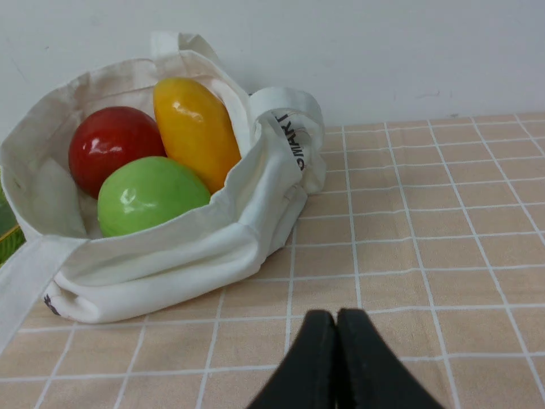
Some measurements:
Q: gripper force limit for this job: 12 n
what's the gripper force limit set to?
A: the gripper force limit is 12 n.
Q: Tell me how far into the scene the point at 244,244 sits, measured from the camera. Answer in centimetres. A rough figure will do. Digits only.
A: 32
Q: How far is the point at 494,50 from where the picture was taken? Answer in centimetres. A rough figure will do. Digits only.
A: 52
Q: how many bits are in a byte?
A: eight bits
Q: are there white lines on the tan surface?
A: yes, white lines form a grid across it.
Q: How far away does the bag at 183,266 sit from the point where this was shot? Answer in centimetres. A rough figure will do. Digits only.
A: 32
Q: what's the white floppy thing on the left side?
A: it's a white cloth bag with its top open.
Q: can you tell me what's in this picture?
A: a white cloth bag holding red, green and yellow-orange fruit-like items sits on a tan surface with a white grid, with dark gripper fingers at the bottom.
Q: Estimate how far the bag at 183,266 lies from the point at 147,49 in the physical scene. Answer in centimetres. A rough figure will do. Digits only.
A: 29
